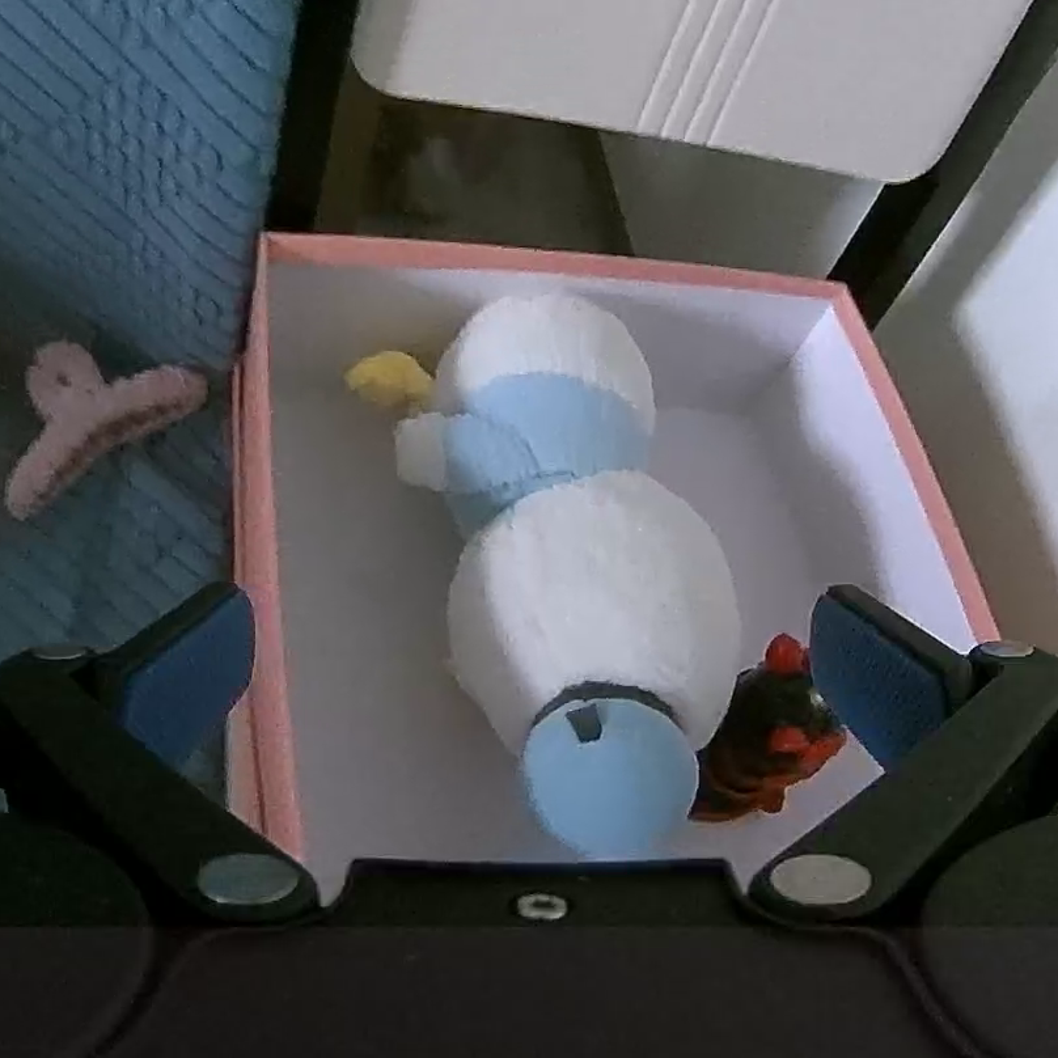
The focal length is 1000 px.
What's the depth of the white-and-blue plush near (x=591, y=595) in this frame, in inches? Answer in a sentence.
From the viewpoint of this photo, the white-and-blue plush near (x=591, y=595) is 15.1 inches away.
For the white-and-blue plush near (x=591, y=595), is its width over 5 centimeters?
Yes.
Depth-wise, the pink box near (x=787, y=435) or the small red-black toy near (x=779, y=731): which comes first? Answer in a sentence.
Depth-wise, of the pink box near (x=787, y=435) and the small red-black toy near (x=779, y=731), the nearer is the small red-black toy.
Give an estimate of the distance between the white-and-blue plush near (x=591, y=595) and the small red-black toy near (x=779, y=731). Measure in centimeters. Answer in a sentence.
The small red-black toy near (x=779, y=731) lies at a distance from the white-and-blue plush near (x=591, y=595) of about 10.9 centimeters.
